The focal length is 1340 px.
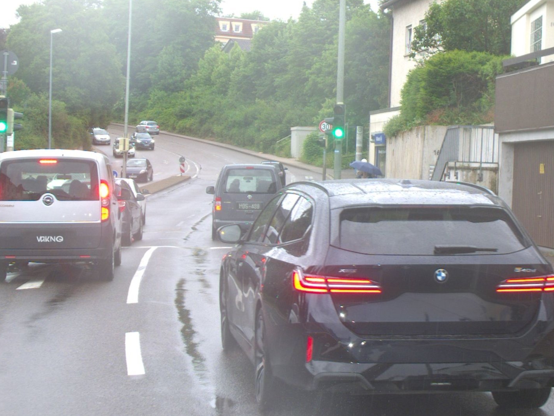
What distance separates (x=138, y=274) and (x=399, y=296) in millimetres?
13011

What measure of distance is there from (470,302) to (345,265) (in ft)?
2.37

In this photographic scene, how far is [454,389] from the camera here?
7.36 metres

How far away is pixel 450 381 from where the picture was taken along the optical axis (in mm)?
7449

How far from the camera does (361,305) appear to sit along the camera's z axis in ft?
24.4

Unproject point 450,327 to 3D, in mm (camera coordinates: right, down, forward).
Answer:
(962, 655, 7432)

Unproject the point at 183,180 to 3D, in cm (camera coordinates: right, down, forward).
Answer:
(-549, -158, 7897)

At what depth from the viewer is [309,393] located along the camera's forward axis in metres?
7.38

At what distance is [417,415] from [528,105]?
70.6 feet

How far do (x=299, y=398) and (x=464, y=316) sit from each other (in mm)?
1014

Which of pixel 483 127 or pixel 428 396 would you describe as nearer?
pixel 428 396

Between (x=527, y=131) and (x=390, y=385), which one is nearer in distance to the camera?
(x=390, y=385)

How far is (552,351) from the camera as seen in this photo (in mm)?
7545

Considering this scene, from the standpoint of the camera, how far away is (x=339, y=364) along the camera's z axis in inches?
287

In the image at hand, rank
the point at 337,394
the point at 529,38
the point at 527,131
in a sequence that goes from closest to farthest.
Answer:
the point at 337,394 → the point at 527,131 → the point at 529,38

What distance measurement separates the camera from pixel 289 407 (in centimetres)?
746

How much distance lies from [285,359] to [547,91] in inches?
794

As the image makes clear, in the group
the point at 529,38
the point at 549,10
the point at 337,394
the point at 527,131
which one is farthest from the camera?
the point at 529,38

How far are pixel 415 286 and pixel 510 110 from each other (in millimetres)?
22723

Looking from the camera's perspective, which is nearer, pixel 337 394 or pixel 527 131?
pixel 337 394

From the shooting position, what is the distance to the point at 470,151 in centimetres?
3536

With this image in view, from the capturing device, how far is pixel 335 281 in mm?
7326

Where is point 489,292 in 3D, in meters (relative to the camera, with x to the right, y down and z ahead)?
(1.17, 0.47, 7.42)
